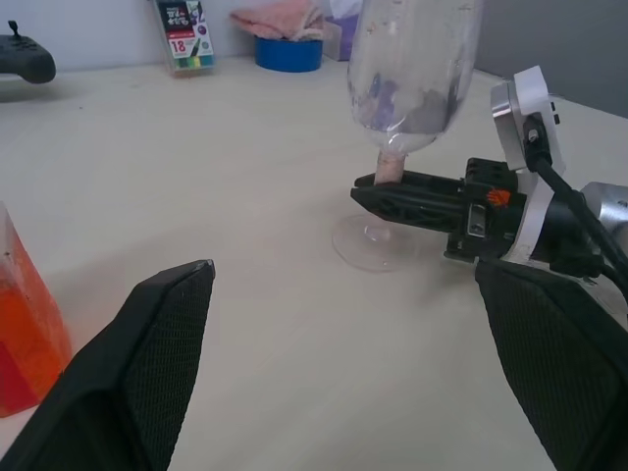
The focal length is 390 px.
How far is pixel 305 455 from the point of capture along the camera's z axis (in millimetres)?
176

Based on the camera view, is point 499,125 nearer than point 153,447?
No

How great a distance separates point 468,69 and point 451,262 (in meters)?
0.143

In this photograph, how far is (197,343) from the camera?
0.294 feet

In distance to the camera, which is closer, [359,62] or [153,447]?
[153,447]

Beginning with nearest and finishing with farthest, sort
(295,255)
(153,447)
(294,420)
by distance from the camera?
(153,447) < (294,420) < (295,255)

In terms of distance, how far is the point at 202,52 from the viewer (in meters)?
0.588

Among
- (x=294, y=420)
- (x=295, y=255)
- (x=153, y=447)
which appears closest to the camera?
(x=153, y=447)

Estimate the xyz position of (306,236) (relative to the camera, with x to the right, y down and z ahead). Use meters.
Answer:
(-0.007, 0.000, 0.306)

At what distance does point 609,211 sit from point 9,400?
321 mm

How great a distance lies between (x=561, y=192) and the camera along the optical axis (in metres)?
0.187

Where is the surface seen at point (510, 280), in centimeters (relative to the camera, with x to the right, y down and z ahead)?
(4.4, 1.0, 8.6)

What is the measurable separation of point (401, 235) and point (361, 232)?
33 millimetres

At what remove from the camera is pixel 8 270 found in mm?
145

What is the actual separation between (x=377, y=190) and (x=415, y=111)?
0.201 ft

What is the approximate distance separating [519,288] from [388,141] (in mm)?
165

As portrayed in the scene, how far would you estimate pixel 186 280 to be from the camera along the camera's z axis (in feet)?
0.280

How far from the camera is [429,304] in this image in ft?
0.843

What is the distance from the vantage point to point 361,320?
24.4cm

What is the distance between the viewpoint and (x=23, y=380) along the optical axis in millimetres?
175

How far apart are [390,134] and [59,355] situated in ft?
0.688

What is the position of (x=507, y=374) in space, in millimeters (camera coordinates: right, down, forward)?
(44, 31, 87)

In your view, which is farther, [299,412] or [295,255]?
[295,255]
